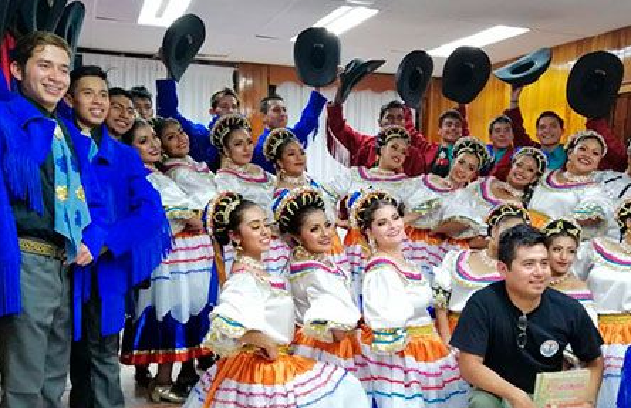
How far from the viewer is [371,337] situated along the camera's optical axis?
9.14ft

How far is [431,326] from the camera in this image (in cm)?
284

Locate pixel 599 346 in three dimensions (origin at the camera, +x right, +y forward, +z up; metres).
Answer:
(1.20, 2.55, -0.60)

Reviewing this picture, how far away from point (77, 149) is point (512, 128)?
3540mm

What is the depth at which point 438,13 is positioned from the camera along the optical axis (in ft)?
18.9

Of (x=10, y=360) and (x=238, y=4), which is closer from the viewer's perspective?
(x=10, y=360)

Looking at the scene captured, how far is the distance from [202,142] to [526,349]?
8.67ft

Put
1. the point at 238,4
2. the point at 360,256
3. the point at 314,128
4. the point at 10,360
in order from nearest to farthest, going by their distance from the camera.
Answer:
the point at 10,360
the point at 360,256
the point at 314,128
the point at 238,4

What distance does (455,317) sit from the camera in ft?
10.0

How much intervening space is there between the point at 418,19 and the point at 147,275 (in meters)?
4.18

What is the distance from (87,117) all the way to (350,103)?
23.0ft

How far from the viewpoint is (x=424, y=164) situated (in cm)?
479

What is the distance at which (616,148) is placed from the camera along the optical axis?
173 inches

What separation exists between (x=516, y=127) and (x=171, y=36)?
8.89 ft

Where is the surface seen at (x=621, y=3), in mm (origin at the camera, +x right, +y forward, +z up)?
(2595, 5226, 1695)

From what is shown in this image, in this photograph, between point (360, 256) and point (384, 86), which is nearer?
point (360, 256)

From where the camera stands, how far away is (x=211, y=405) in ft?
7.67

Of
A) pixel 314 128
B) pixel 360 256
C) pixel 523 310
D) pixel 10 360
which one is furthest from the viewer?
pixel 314 128

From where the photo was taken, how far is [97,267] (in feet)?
8.64

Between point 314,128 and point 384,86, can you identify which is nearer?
point 314,128

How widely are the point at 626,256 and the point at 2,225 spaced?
112 inches

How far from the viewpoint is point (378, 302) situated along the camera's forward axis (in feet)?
8.59

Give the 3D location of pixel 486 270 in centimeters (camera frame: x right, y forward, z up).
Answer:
(84, 297, -33)
